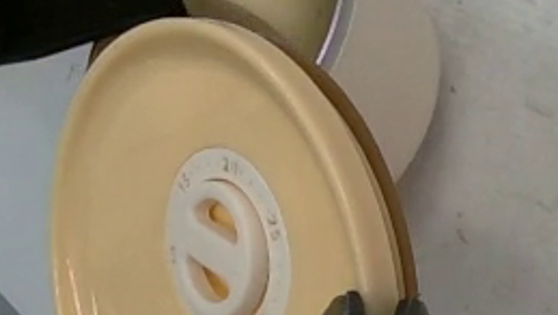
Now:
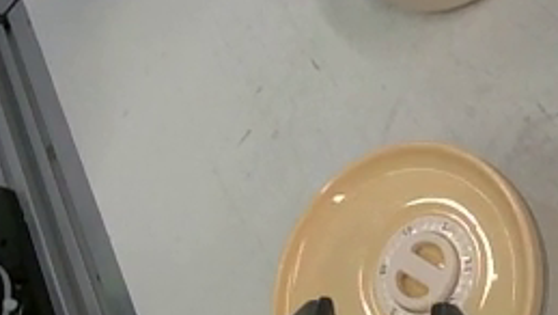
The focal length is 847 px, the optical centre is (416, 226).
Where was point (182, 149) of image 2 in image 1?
[7, 118]
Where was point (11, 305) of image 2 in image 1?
out of view
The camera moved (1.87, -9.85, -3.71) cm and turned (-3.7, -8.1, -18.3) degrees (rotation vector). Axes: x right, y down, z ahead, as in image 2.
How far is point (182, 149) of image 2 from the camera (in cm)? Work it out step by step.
Match in image 1: (7, 118)
Lens distortion: small
Corrected for the turn = (7, 118) rotated by (3.7, 8.1, 18.3) degrees = (199, -31)
Disparity in y = -31 - 149 = -180 px
Pixels from centre = -31 - 226 = -257 px
Depth = (focal length × move down - pixels from centre × move ahead) / disparity = (847 × (-9.85) - (-257) × (-3.71)) / (-180) = (-8342.95 - 953.47) / (-180) = -9296.42 / (-180) = 51.6 cm
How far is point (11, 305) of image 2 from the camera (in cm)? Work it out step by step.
Match in image 1: out of view, so can't triangulate
Depth by eye ≈ 52.7 cm
